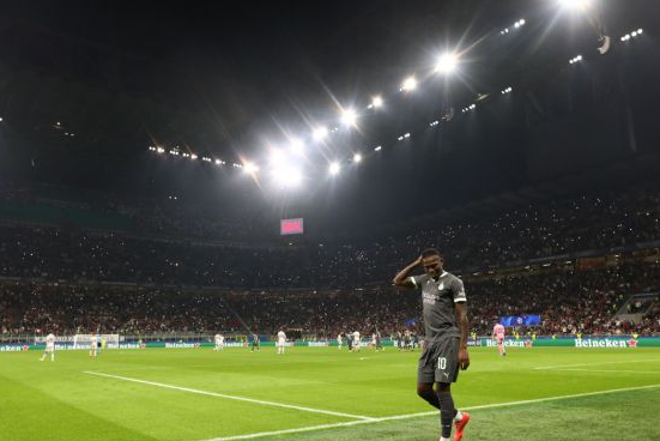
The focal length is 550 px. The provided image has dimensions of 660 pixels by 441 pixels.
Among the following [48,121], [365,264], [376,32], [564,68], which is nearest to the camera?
[376,32]

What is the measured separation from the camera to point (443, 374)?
6.41m

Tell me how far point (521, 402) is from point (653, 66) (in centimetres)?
3326

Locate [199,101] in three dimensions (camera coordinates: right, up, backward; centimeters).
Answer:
(-1010, 920, -4263)

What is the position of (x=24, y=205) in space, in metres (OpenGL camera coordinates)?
(-35.77, 1.76, -63.75)

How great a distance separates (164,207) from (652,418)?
7329 centimetres

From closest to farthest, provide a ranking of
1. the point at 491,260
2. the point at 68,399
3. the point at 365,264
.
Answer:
the point at 68,399 → the point at 491,260 → the point at 365,264

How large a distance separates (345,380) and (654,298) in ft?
123

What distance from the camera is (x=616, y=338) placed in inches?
1498

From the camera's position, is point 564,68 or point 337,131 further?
point 337,131

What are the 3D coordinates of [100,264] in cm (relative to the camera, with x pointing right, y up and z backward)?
(-2803, -533, -6650)

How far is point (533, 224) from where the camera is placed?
2311 inches

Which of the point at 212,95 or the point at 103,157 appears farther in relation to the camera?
the point at 103,157

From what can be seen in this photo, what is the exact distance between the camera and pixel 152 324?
205ft

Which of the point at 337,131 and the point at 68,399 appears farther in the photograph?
the point at 337,131

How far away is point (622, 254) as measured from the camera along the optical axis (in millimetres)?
50590

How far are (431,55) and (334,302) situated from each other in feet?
147

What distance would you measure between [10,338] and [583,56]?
175ft

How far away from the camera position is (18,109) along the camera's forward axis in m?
45.7

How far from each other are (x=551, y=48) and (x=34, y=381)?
33908mm

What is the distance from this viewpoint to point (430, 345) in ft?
21.8

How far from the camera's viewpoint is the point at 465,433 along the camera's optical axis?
7.34 metres

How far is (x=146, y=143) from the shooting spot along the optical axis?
54446 mm
